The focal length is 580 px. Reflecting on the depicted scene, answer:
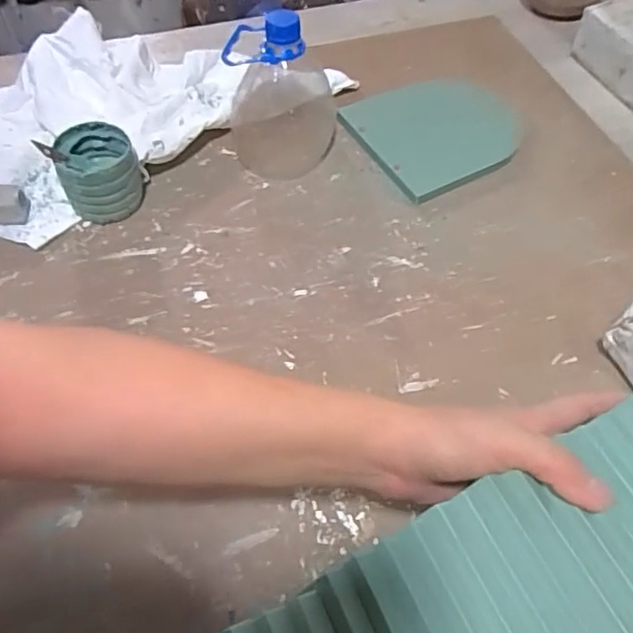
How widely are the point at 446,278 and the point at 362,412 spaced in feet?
0.785

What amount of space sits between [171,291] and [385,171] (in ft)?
0.806

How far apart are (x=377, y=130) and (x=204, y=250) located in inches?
9.10

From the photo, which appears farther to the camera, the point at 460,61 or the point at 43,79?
the point at 460,61

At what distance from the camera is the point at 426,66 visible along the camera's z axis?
69.3cm

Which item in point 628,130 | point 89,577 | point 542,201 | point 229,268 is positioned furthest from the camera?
point 628,130

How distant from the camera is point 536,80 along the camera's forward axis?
67.2 cm

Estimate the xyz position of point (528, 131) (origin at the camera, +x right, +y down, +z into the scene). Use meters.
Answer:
(0.229, -0.200, 0.622)

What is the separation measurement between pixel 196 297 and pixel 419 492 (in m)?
0.264

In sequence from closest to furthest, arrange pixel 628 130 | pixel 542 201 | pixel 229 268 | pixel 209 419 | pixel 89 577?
pixel 209 419, pixel 89 577, pixel 229 268, pixel 542 201, pixel 628 130

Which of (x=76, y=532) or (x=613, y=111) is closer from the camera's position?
(x=76, y=532)

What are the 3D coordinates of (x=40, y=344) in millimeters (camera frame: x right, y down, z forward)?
(-132, 13, 281)

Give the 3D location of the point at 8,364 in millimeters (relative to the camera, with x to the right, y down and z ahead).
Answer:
(-142, 22, 272)

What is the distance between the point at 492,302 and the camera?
1.630 ft

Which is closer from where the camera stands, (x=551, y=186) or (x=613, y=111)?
(x=551, y=186)

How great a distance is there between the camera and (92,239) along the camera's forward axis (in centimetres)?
53.1

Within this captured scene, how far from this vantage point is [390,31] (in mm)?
739

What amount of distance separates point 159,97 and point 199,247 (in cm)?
19.4

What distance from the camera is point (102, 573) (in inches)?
14.71

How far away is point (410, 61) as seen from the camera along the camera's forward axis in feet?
2.286

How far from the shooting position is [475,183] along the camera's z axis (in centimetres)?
57.8

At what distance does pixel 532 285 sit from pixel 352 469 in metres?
0.284

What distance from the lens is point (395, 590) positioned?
0.859ft
